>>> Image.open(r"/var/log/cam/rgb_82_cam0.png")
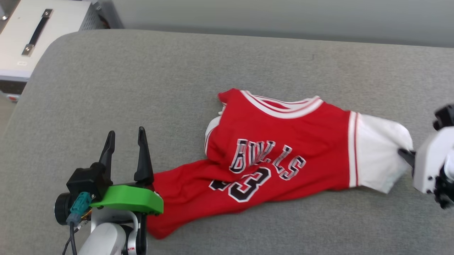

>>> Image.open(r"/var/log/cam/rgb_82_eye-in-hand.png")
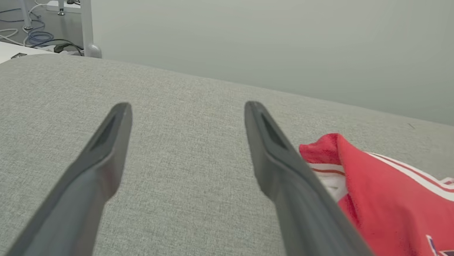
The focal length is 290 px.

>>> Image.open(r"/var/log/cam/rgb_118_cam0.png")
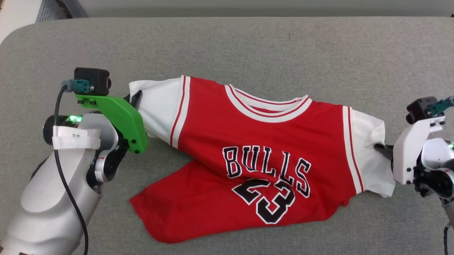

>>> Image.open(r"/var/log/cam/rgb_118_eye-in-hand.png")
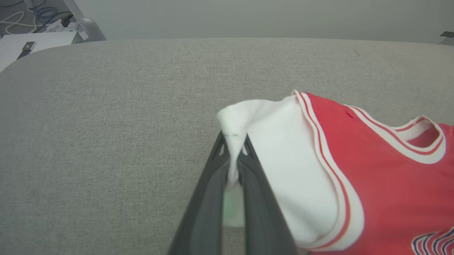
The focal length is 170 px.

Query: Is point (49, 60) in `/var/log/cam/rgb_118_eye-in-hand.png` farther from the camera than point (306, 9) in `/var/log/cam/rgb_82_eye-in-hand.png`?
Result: No
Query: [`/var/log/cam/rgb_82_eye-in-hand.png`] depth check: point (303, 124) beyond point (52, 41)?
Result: No
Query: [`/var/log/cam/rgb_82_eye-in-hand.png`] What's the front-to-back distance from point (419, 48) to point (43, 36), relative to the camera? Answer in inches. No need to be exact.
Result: Approximately 21 inches
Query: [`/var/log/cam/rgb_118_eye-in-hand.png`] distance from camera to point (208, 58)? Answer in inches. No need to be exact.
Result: Approximately 11 inches
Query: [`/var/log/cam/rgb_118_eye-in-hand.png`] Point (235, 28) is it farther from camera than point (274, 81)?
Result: Yes
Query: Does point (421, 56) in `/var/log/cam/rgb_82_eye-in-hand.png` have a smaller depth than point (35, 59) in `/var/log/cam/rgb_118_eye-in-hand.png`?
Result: No
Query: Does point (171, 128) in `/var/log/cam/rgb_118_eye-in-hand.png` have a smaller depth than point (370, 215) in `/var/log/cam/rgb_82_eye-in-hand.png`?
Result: Yes
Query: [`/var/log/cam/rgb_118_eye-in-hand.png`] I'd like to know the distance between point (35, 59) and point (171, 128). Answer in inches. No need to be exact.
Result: Approximately 11 inches
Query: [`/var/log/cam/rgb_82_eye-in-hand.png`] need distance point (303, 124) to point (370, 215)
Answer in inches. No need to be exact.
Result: Approximately 6 inches
